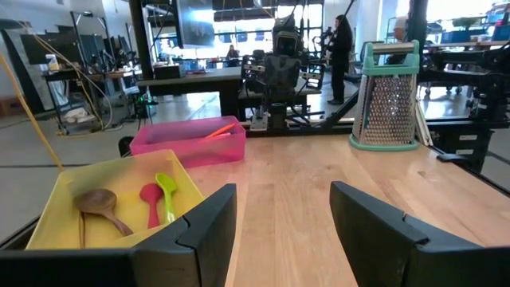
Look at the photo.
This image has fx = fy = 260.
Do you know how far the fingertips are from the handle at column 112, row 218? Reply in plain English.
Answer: approx 14.9in
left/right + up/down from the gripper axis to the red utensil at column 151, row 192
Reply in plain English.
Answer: Move 8.1in left and 7.3in down.
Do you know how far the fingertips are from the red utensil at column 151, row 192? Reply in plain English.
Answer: approx 16.6in
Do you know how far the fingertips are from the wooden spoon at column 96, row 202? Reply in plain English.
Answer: approx 16.9in
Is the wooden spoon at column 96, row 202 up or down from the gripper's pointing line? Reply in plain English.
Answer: You'd move down.
